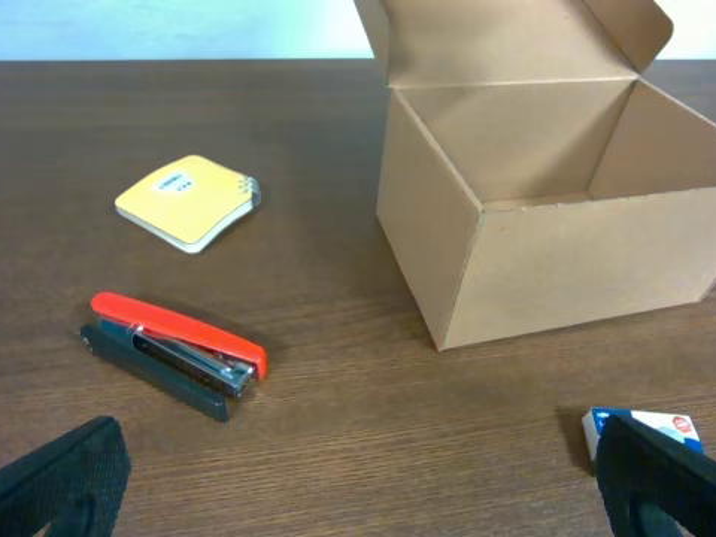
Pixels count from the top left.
1. What would you say the width of the red stapler at pixel <193, 358> is (m)?
I'd estimate 0.038 meters.
2. depth of the cardboard box at pixel <586, 248>
Use m.
Maybe 0.253 meters.
